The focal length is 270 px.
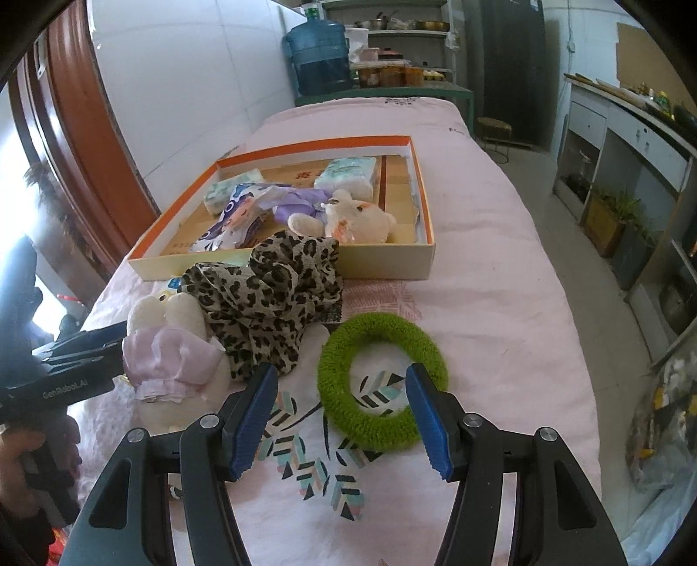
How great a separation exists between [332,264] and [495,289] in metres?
0.119

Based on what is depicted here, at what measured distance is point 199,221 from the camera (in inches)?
11.44

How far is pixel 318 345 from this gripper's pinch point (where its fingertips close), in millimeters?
43

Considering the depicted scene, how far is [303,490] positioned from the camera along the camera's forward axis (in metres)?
0.113

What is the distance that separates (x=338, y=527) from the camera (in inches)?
3.86

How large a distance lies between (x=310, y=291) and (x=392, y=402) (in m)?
0.080

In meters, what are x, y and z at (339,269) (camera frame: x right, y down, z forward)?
(-0.003, -0.020, 0.188)

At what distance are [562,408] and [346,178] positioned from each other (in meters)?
0.247

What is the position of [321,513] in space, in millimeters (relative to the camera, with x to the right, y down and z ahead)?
(-12, 110, 104)

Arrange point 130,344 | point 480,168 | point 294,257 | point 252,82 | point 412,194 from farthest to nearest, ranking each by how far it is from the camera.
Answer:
point 252,82 > point 480,168 > point 412,194 > point 294,257 > point 130,344

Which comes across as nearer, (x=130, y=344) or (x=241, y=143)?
(x=130, y=344)

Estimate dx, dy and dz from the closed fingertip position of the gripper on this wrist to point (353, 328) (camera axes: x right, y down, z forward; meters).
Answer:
(0.004, -0.019, 0.026)

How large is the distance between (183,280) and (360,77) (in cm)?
129.0

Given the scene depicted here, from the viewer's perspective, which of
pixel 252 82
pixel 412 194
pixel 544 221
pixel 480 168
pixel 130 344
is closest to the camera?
pixel 130 344

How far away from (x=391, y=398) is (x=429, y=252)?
3.70 inches

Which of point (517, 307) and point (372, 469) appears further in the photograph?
point (517, 307)

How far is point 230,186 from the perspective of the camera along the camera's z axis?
0.919 feet

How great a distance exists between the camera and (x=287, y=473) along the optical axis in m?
0.120

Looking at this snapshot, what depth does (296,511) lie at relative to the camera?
0.105 metres

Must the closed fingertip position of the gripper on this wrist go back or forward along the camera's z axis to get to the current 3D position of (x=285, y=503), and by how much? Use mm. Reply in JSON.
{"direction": "back", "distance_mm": 21}

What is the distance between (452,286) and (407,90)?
115.2 cm

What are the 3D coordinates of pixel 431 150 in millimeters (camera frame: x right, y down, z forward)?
(132, -223, 347)

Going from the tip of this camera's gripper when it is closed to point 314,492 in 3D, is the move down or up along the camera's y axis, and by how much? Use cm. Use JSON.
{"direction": "down", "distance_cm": 6.4}

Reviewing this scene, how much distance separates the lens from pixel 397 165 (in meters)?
0.308

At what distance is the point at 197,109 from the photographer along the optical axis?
41.5 cm

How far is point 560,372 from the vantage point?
126mm

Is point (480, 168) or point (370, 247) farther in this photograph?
point (480, 168)
